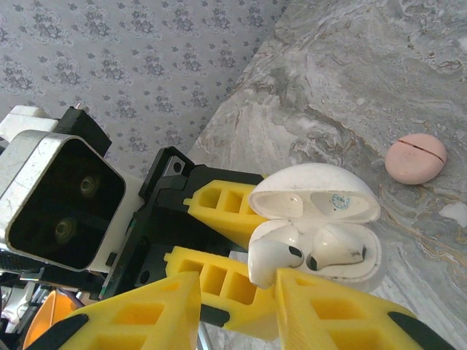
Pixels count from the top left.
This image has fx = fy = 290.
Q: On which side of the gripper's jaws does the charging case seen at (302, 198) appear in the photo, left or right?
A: right
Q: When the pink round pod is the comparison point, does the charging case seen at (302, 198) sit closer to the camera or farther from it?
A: closer
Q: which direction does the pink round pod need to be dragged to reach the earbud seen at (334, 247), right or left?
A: left
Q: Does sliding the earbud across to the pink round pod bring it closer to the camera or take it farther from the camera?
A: farther
